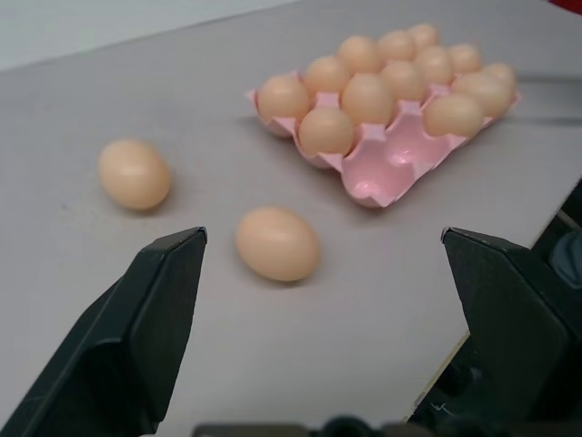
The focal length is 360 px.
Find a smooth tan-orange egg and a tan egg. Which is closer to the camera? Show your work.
Smooth tan-orange egg: pixel (494, 95), depth ≈ 27.5 cm
Tan egg: pixel (282, 97), depth ≈ 24.6 cm
Comparison: 24.6 < 27.5
Answer: tan egg
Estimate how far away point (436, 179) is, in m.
0.279
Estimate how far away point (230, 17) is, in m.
0.393
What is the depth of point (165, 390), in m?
0.073
